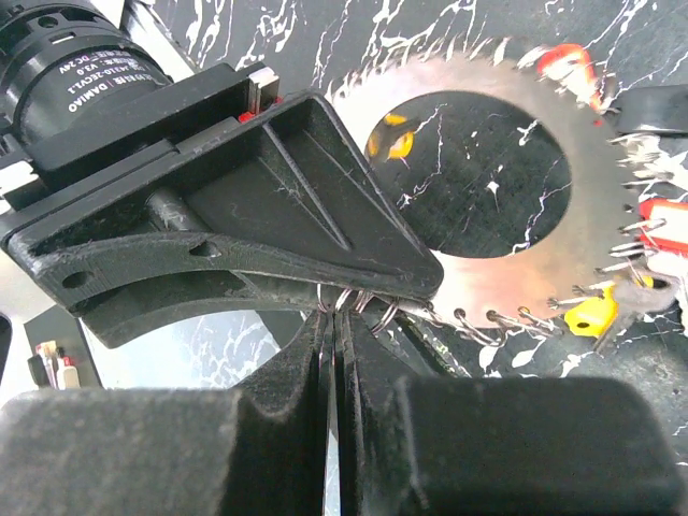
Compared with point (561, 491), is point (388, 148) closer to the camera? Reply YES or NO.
NO
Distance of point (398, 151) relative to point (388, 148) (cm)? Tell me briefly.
Just about 0.9 cm.
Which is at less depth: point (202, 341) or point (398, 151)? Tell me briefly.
Point (398, 151) is nearer the lens.
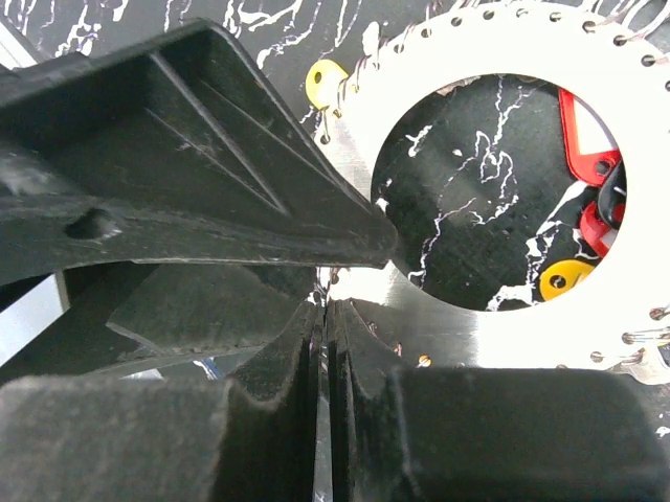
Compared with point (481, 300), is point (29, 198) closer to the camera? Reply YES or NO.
YES
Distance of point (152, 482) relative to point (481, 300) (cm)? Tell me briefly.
Just about 17.5 cm.
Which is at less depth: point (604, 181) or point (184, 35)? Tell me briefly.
Point (184, 35) is nearer the lens.
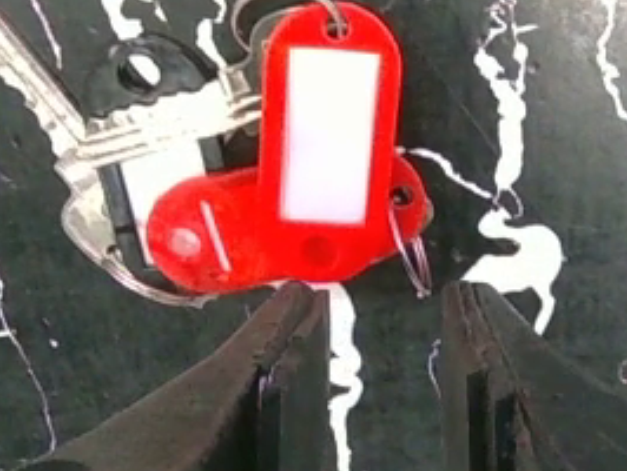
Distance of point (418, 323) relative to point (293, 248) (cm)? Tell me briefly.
Just about 3.2 cm.
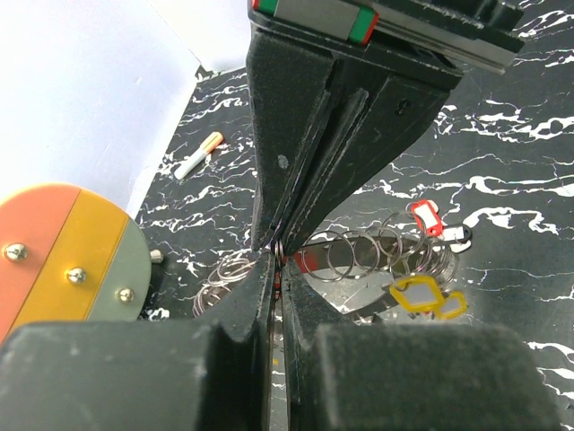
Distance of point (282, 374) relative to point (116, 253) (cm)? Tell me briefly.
Just about 28.9 cm.
